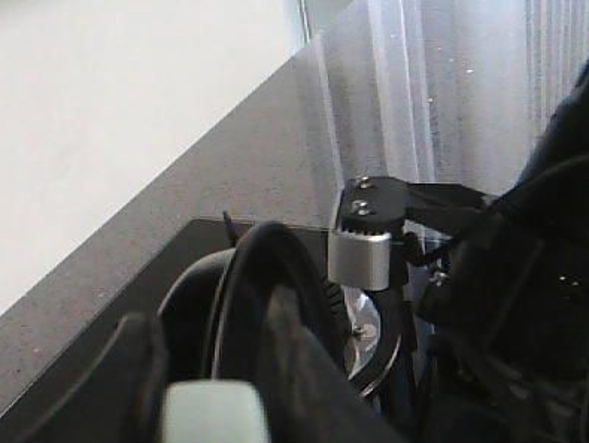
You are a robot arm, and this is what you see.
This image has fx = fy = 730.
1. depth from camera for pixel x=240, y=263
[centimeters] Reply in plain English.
Pixel x=240, y=263 sits 15.9 cm from the camera.
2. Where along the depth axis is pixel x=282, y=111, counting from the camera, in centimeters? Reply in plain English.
The distance between the lens and pixel x=282, y=111 is 96.0 cm.
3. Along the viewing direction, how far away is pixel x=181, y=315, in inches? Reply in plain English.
Pixel x=181, y=315 has a depth from the camera of 5.6 in.
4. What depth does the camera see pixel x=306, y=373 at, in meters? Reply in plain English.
From the lens, pixel x=306, y=373 is about 0.103 m away.
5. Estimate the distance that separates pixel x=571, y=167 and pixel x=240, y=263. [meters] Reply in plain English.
The actual distance between pixel x=571, y=167 and pixel x=240, y=263 is close to 0.169 m.
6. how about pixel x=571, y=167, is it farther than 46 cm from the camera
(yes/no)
No
